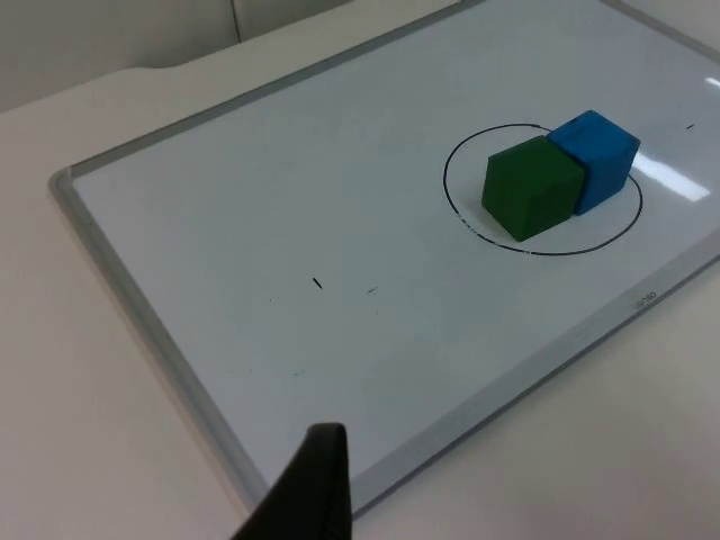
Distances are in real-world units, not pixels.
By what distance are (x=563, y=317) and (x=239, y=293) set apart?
0.23 meters

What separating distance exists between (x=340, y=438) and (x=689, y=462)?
36.0 cm

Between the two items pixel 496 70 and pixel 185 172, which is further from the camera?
pixel 496 70

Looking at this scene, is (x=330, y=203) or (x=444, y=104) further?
(x=444, y=104)

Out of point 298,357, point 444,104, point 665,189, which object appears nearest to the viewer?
point 298,357

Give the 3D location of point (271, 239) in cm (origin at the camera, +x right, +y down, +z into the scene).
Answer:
(-7.2, -3.4, 53.5)

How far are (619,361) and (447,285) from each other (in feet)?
0.41

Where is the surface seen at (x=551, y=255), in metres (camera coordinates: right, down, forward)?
(0.139, -0.020, 0.512)

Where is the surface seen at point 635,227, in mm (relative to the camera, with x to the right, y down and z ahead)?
(206, -42, 528)

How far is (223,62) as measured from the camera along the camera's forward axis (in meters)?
0.71

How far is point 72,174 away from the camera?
59.5cm

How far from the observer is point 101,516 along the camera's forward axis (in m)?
0.40

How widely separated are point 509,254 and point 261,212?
19.8 cm

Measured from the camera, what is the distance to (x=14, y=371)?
46.6 cm

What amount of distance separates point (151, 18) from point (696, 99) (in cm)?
53.2

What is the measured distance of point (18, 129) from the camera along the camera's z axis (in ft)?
2.11

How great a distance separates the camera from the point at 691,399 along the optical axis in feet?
1.42

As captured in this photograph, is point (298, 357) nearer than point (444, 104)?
Yes

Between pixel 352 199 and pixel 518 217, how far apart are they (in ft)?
0.44

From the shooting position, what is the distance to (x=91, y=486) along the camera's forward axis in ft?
1.34

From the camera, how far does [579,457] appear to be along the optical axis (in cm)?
41.1

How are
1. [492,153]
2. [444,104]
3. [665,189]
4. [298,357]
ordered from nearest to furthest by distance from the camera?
1. [298,357]
2. [665,189]
3. [492,153]
4. [444,104]

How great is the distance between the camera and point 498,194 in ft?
1.68
